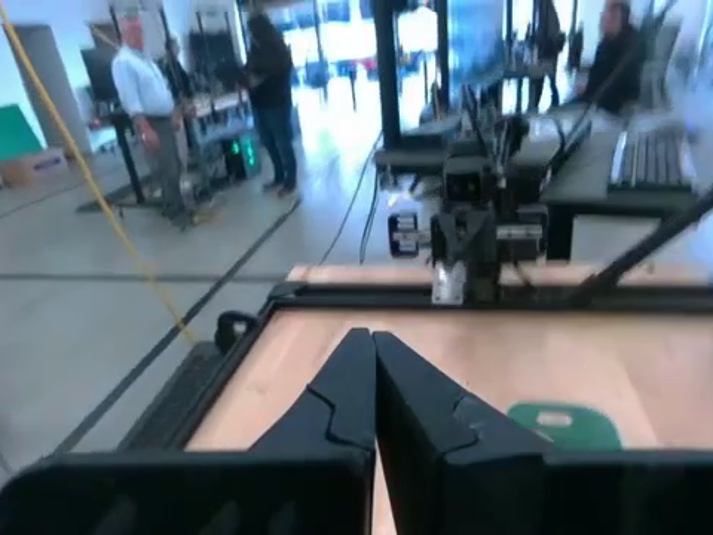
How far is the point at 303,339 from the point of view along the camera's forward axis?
772 mm

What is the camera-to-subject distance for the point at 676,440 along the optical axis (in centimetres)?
52.4

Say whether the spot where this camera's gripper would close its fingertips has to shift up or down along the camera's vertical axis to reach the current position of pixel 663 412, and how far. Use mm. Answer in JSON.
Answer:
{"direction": "down", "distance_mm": 146}

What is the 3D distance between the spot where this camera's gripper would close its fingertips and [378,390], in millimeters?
26

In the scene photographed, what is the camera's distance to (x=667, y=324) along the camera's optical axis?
0.71 m

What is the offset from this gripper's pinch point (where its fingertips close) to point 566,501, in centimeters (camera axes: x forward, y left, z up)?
(-7.3, -1.2, 0.2)

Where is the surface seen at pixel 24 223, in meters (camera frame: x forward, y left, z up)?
(4.383, 3.159, 0.418)

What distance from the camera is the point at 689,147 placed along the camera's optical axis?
3.891 ft

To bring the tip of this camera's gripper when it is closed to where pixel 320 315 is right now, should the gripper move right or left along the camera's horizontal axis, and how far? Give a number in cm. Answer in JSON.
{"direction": "left", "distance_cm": 6.9}

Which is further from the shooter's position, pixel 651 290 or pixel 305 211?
pixel 305 211

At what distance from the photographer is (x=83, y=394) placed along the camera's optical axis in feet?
6.55

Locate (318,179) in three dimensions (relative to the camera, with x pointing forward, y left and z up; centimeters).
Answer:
(452.8, 36.5, 83.1)

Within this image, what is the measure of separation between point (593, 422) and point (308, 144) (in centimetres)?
462.0

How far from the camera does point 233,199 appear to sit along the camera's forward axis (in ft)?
14.17

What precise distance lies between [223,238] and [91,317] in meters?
1.14

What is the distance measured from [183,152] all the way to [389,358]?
4.03 m

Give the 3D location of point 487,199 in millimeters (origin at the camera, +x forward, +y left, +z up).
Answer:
(583, -155, 81)

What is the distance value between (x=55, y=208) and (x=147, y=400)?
3.75m

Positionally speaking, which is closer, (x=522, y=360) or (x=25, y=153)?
(x=522, y=360)

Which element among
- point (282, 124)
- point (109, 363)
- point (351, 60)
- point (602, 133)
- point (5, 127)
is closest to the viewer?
point (602, 133)

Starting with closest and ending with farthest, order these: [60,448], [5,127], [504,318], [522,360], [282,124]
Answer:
[522,360], [504,318], [60,448], [282,124], [5,127]

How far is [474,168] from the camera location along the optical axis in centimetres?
56.5

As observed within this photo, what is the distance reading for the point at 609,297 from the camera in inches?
30.10

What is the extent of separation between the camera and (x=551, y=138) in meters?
1.17

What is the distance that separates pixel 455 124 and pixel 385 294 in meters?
0.59

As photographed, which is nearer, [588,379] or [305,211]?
[588,379]

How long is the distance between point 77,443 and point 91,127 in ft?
12.28
